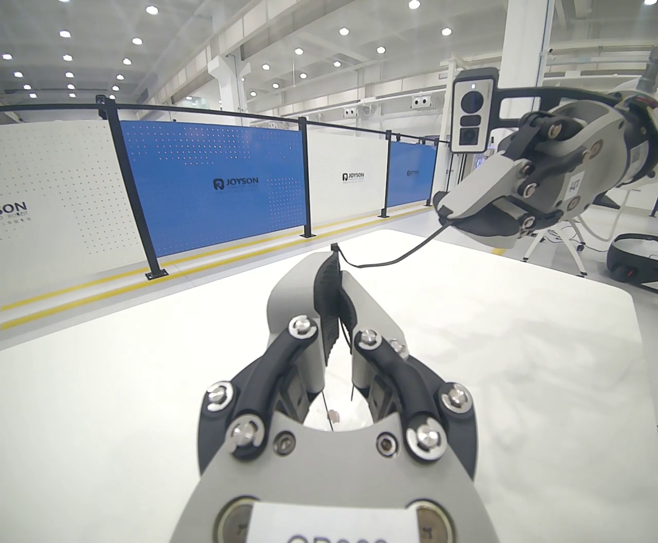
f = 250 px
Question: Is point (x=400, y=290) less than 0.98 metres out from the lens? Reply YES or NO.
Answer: YES

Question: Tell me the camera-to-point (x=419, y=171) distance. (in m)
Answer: The depth is 3.89 metres.

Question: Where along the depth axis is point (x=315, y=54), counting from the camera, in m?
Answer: Estimated at 4.69 metres.

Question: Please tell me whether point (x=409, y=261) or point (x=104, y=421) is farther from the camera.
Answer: That would be point (x=409, y=261).

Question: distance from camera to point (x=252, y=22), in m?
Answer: 3.84 metres.

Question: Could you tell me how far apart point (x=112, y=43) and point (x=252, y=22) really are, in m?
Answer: Around 2.34 metres.

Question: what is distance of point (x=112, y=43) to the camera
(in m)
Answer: 3.60 metres from the camera.

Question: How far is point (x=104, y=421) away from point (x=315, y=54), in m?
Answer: About 6.33 metres, straight-line.

